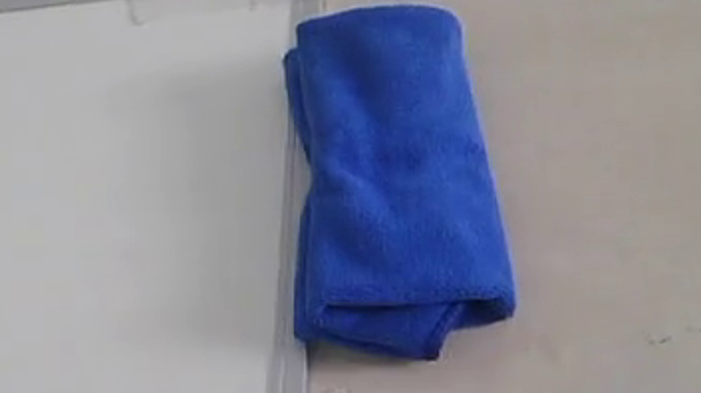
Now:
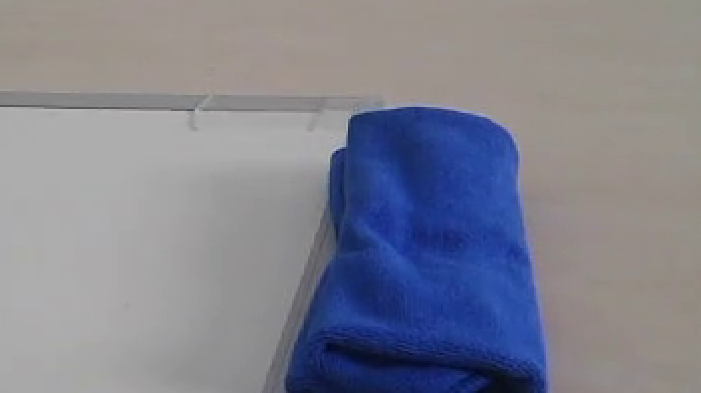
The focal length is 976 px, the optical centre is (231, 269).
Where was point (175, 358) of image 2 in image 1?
[190, 307]
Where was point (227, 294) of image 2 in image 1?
[218, 228]
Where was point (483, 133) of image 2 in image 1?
[426, 25]
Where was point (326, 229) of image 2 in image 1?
[295, 143]
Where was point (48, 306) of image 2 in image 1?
[61, 268]
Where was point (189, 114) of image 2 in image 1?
[128, 2]
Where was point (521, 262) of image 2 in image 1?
[478, 158]
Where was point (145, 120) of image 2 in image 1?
[85, 15]
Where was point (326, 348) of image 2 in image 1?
[325, 309]
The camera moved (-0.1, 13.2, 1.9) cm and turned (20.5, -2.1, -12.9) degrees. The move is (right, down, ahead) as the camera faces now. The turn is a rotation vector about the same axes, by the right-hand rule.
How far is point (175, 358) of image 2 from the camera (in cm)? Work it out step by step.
Match in image 1: (190, 307)
Lens distortion: small
Without the rotation = (190, 307) rotated by (-20.5, 2.1, 12.9) degrees = (174, 667)
Parallax in y = 667 - 358 = 309 px
Pixels from centre = 667 - 269 = 398 px
Depth = (focal length · move down - pixels from centre · move ahead) / parallax = (976 · 13.2 - 398 · 1.9) / 309 = (12883.2 - 756.2) / 309 = 12127 / 309 = 39.2 cm
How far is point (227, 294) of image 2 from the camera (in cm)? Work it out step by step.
Match in image 1: (218, 228)
Lens distortion: small
Without the rotation = (218, 228) rotated by (-20.5, 2.1, 12.9) degrees = (223, 587)
Parallax in y = 587 - 294 = 293 px
Pixels from centre = 587 - 269 = 318 px
Depth = (focal length · move down - pixels from centre · move ahead) / parallax = (976 · 13.2 - 318 · 1.9) / 293 = (12883.2 - 604.2) / 293 = 12279 / 293 = 41.9 cm
